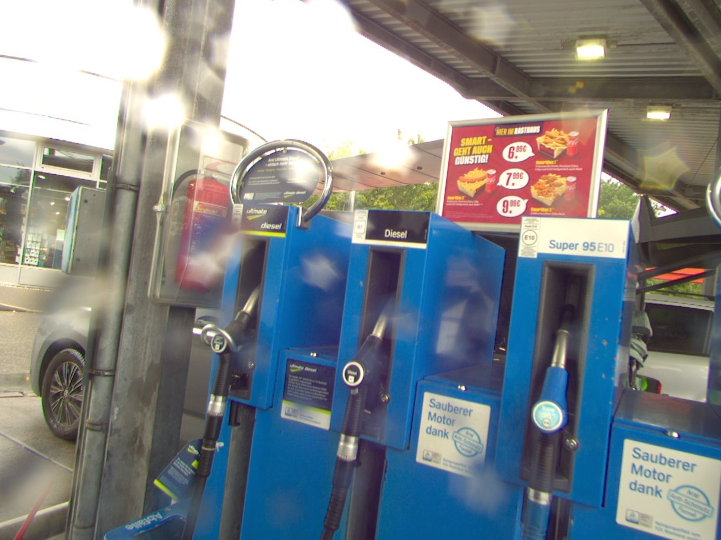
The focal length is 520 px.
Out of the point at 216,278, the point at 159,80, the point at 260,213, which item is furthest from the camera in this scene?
the point at 159,80

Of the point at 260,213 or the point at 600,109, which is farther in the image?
the point at 260,213

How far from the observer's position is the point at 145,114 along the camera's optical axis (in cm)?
203

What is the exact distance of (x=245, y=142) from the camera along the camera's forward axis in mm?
1996

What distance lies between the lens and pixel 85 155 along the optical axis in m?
13.4

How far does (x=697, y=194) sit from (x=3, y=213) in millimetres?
21613

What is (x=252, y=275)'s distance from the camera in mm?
1885

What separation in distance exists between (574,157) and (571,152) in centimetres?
4

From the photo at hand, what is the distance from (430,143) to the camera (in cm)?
129

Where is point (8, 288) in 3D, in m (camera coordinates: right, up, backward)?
(-8.24, -0.41, -11.99)

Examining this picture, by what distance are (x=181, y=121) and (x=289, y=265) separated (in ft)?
3.08

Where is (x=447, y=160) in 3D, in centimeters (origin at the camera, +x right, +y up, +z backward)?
(23, 28, -136)

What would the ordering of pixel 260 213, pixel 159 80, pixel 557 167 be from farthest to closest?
pixel 159 80
pixel 260 213
pixel 557 167

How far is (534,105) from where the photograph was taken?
1353 mm

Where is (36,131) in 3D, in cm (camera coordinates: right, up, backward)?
(-798, 328, -1266)

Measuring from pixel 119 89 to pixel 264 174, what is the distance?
1227 mm

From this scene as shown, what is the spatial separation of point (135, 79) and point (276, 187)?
0.94 m

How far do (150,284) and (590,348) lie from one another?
5.97 feet

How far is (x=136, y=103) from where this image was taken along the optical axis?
1.99 m

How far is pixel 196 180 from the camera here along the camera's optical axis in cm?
175

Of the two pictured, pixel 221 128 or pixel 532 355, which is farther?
pixel 532 355

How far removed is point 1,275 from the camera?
12.9m

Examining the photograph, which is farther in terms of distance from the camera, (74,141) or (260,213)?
(74,141)
